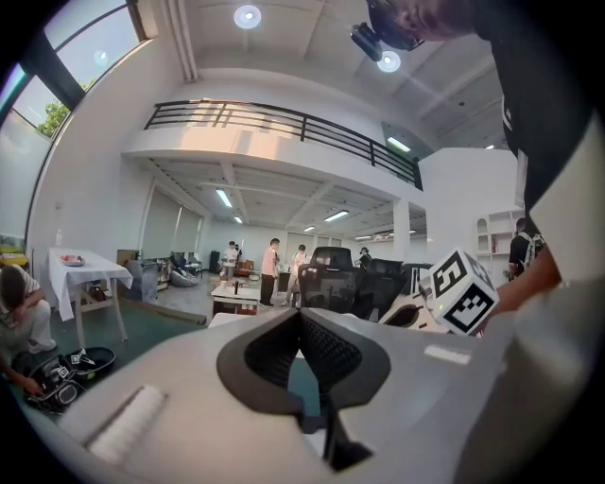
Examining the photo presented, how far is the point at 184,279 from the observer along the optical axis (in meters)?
3.72

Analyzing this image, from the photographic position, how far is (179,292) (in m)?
3.18

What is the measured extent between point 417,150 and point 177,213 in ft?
30.58

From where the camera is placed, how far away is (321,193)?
10.493ft

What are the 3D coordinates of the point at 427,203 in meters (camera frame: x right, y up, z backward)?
(3.103, 0.884, -2.733)

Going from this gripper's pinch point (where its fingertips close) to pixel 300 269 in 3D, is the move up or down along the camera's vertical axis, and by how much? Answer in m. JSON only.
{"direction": "down", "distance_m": 0.185}

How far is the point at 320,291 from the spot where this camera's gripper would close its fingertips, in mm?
1117

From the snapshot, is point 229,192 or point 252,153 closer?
point 252,153

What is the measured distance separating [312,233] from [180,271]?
18.022 feet

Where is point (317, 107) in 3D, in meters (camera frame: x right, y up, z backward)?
(0.393, 3.056, -2.566)

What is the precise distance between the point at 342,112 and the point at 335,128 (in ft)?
2.95

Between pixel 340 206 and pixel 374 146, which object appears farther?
pixel 340 206

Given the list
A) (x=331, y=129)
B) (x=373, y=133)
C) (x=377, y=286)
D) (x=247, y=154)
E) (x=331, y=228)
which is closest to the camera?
(x=377, y=286)

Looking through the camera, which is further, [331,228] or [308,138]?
[331,228]

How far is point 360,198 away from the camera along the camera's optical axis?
3.49m

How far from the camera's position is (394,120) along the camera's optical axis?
314.8 cm

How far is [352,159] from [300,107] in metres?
1.74

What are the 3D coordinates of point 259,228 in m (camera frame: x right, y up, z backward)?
(-1.742, 0.504, -5.987)

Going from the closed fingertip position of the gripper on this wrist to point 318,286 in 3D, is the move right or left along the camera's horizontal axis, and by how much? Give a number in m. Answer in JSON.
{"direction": "right", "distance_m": 0.141}

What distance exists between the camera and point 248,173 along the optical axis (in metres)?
2.80

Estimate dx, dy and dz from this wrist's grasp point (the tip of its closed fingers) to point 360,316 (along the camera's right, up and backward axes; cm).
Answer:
(64.6, -77.2, -125.7)

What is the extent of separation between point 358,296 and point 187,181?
458.9 centimetres

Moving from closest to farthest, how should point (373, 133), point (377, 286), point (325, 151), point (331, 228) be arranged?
1. point (377, 286)
2. point (325, 151)
3. point (373, 133)
4. point (331, 228)

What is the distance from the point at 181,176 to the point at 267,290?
11.979ft

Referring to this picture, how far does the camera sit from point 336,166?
2.17 m

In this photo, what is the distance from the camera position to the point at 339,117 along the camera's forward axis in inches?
106.65

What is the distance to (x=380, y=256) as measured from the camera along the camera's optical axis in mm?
5967
